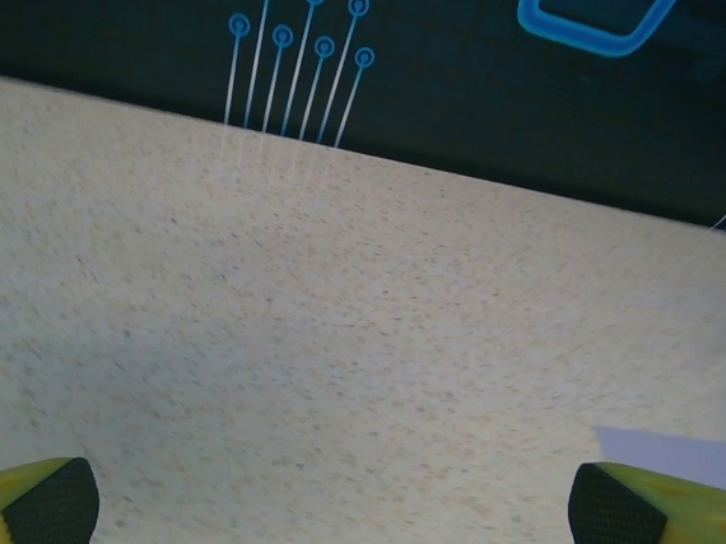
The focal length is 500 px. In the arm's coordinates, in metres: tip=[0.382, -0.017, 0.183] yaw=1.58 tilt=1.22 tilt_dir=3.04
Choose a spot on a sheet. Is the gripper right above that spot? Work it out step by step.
Sheet: at (669, 452)
Where the gripper would land: below the image
Error right in the image ≈ 0.302 m
Error up in the image ≈ 0.124 m
Image right, in the arm's axes = (cos(yaw), sin(yaw)) = (cos(1.58), sin(1.58)) = (-0.009, 1.000)
Image up, in the arm's axes = (-sin(yaw), cos(yaw)) = (-1.000, -0.009)
Move = error right * image right + error up * image up = 0.302 * (-0.009, 1.000) + 0.124 * (-1.000, -0.009) = (-0.127, 0.301) m
New position = tip + move = (0.382, -0.017) + (-0.127, 0.301) = (0.255, 0.284) m
Length of the move = sqrt((-0.127)^2 + 0.301^2) = 0.327 m
Lined up (within 0.02 m)? 0.327 >= 0.02, so no
